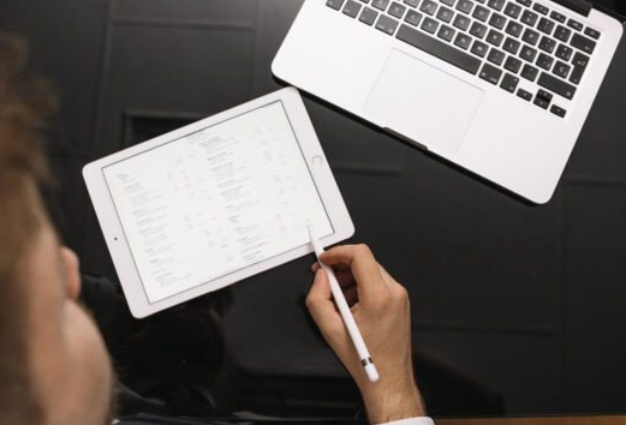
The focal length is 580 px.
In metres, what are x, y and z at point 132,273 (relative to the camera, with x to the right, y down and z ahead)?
(-0.18, 0.06, 0.58)

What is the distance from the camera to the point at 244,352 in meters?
0.60

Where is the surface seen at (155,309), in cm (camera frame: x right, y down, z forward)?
(-16, 10, 58)

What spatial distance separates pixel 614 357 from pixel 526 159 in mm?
230

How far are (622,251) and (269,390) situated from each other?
41 centimetres

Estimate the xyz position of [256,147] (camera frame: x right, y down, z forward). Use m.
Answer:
(-0.06, -0.07, 0.62)

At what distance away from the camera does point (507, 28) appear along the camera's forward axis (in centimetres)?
66

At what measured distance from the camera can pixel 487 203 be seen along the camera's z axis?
2.15 feet

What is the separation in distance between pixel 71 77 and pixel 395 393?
49 cm

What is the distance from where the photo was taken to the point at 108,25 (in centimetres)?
66

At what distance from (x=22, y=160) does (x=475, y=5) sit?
52cm

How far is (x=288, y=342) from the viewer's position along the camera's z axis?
0.60 meters

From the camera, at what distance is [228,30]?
667 mm

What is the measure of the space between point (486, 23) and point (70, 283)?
0.51 meters

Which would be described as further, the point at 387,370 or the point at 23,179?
the point at 387,370

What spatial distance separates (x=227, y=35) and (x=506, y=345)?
0.46 metres

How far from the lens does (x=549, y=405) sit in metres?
0.62

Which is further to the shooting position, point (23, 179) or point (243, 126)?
point (243, 126)

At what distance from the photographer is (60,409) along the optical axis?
1.15 feet

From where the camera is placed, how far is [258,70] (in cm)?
66
